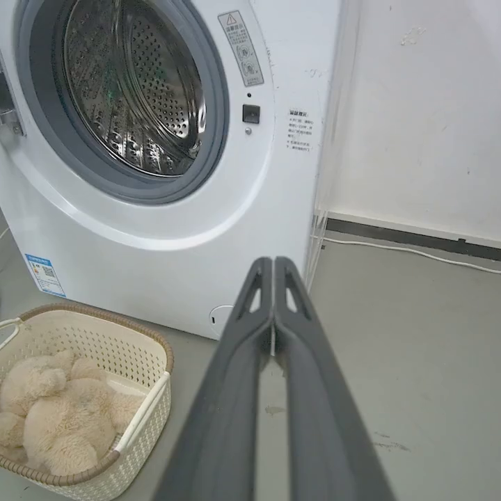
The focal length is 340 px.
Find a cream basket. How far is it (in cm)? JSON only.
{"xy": [58, 328], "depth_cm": 60.6}
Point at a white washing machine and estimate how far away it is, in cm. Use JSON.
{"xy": [142, 113], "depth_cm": 76.3}
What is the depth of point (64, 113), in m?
0.565
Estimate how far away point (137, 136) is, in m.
0.761
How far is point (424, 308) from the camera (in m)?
0.824
